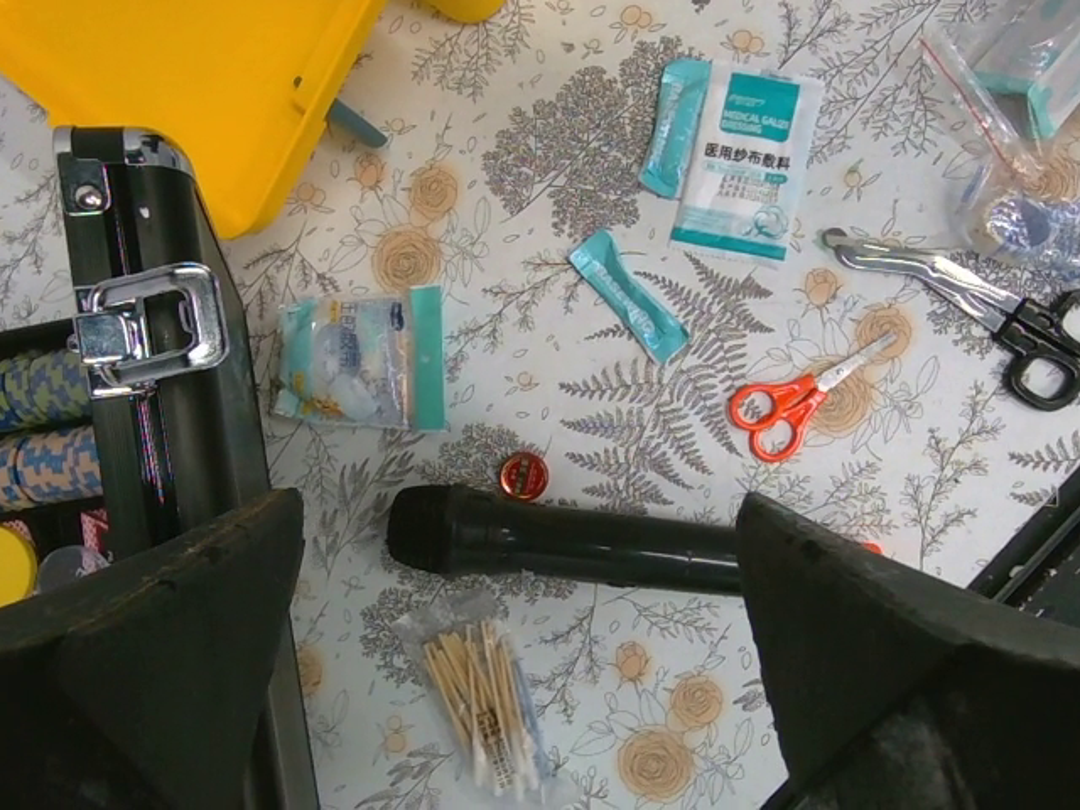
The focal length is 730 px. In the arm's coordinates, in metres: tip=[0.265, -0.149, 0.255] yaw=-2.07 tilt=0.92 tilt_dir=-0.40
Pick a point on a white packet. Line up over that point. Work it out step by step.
White packet: pixel (741, 198)
Going straight down, the gripper lands at: (576, 464)
Error right in the image ≈ 0.086 m
Error up in the image ≈ 0.139 m
Image right, in the arm's axes = (cos(yaw), sin(yaw)) = (cos(-2.07), sin(-2.07)) = (-0.479, -0.878)
Image up, in the arm's axes = (-sin(yaw), cos(yaw)) = (0.878, -0.479)
Move = error right × image right + error up × image up = 0.086 × (-0.479, -0.878) + 0.139 × (0.878, -0.479) = (0.081, -0.142) m
Target = tip + move = (0.265, -0.149) + (0.081, -0.142) = (0.346, -0.291) m
Distance to move = √(0.081² + (-0.142)²) = 0.163 m
Lined up before moving (within 0.02 m)? 0.163 ≥ 0.02, so no
